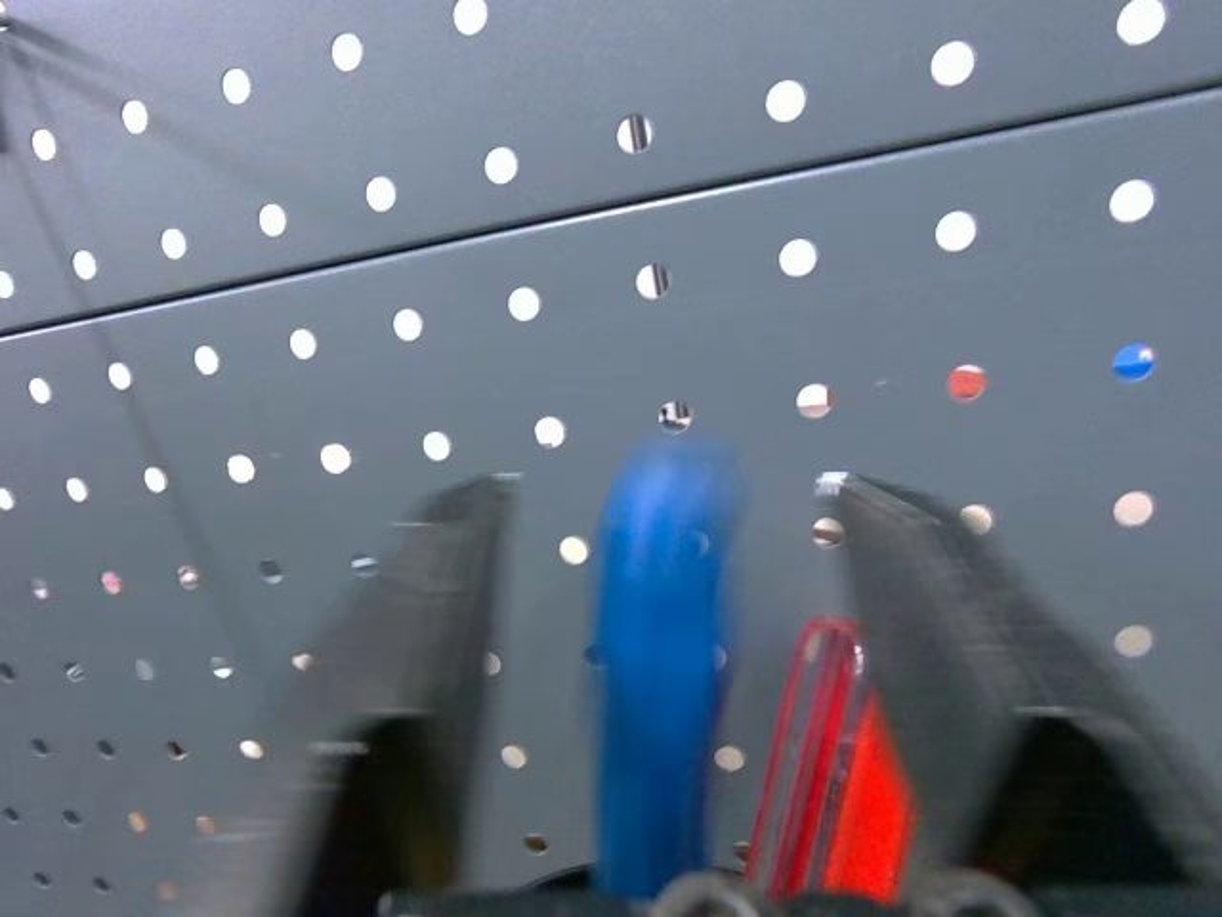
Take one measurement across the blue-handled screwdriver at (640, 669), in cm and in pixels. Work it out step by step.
True size ~ 1.7 cm
Opposite edges: (595, 667), (725, 674)
Size in pixels = sqrt((725 - 595)**2 + (674 - 667)**2) = 130 px
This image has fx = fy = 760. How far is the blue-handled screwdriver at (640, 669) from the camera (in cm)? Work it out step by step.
Distance = focal length * true size / size in pixels = 760 * 1.7 / 130 = 9.9 cm
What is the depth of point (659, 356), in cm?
14.5
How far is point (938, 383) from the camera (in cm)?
13.3
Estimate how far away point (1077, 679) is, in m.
0.064
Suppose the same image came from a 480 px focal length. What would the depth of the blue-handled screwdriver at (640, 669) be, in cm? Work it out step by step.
Distance = focal length * true size / size in pixels = 480 * 1.7 / 130 = 6.3 cm
